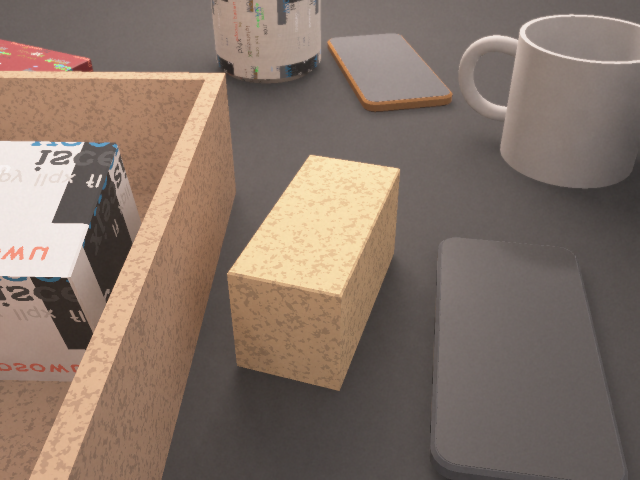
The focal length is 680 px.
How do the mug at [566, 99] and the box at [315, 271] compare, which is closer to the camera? the box
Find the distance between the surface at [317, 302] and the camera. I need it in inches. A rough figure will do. ~10 in
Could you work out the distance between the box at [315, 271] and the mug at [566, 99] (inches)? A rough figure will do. ~8 in
